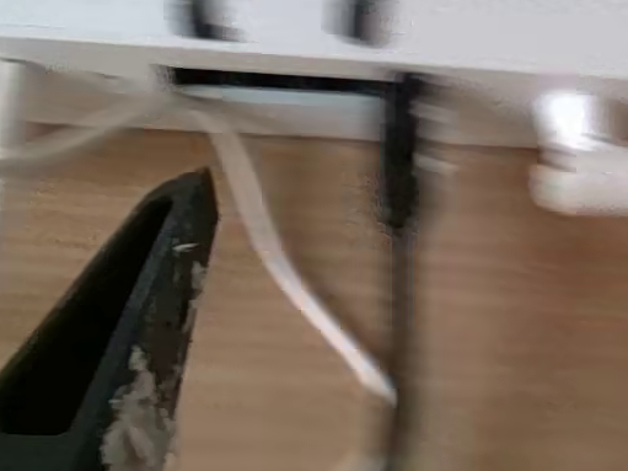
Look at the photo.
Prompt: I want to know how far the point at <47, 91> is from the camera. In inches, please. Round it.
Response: 7 inches.

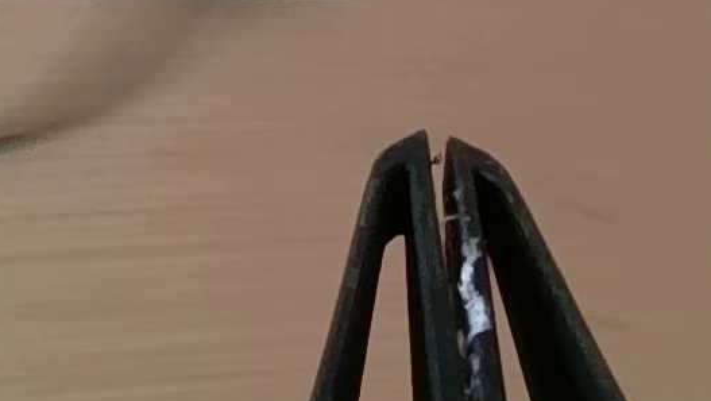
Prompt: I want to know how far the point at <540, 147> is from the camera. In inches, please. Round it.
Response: 14 inches.

